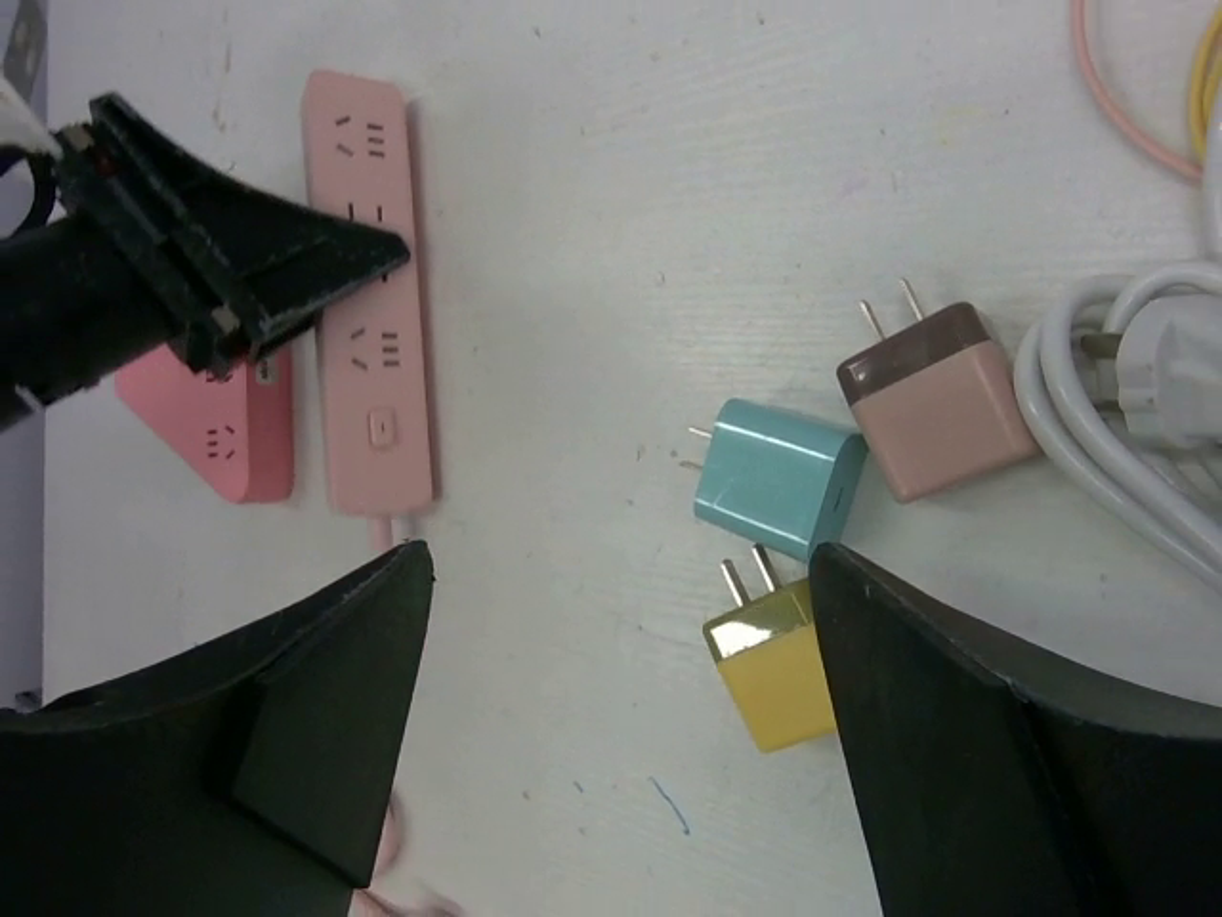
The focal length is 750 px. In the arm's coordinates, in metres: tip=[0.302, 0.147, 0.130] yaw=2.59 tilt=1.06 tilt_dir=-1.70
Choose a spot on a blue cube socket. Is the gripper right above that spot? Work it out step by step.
Blue cube socket: at (783, 469)
Going straight down, the gripper lands at: (802, 542)
Gap right in the picture ≈ -0.006 m
Gap up in the picture ≈ 0.022 m
Picture right, in the arm's axes = (cos(yaw), sin(yaw)) = (cos(2.59), sin(2.59)) = (-0.852, 0.524)
Picture up, in the arm's axes = (-sin(yaw), cos(yaw)) = (-0.524, -0.852)
Move = gap right × picture right + gap up × picture up = -0.006 × (-0.852, 0.524) + 0.022 × (-0.524, -0.852) = (-0.006, -0.022) m
New position = tip + move = (0.302, 0.147) + (-0.006, -0.022) = (0.296, 0.125) m
Length of the move = √((-0.006)² + (-0.022)²) = 0.023 m
Lined up (within 0.02 m)? 0.023 ≥ 0.02, so no
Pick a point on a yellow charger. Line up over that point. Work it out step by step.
Yellow charger: at (760, 644)
Going straight down, the gripper lands at: (802, 542)
Gap right in the picture ≈ -0.015 m
Gap up in the picture ≈ -0.031 m
Picture right, in the arm's axes = (cos(yaw), sin(yaw)) = (cos(2.59), sin(2.59)) = (-0.852, 0.524)
Picture up, in the arm's axes = (-sin(yaw), cos(yaw)) = (-0.524, -0.852)
Move = gap right × picture right + gap up × picture up = -0.015 × (-0.852, 0.524) + (-0.031) × (-0.524, -0.852) = (0.029, 0.019) m
New position = tip + move = (0.302, 0.147) + (0.029, 0.019) = (0.331, 0.166) m
Length of the move = √(0.029² + 0.019²) = 0.035 m
Lined up before the move (within 0.02 m)? 0.035 ≥ 0.02, so no
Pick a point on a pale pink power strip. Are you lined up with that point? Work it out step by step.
Pale pink power strip: at (354, 119)
Going straight down, the gripper lands at: (802, 542)
Gap right in the picture ≈ -0.210 m
Gap up in the picture ≈ 0.187 m
Picture right, in the arm's axes = (cos(yaw), sin(yaw)) = (cos(2.59), sin(2.59)) = (-0.852, 0.524)
Picture up, in the arm's axes = (-sin(yaw), cos(yaw)) = (-0.524, -0.852)
Move = gap right × picture right + gap up × picture up = -0.210 × (-0.852, 0.524) + 0.187 × (-0.524, -0.852) = (0.081, -0.269) m
New position = tip + move = (0.302, 0.147) + (0.081, -0.269) = (0.383, -0.122) m
Length of the move = √(0.081² + (-0.269)²) = 0.281 m
Lined up (within 0.02 m)? 0.281 ≥ 0.02, so no
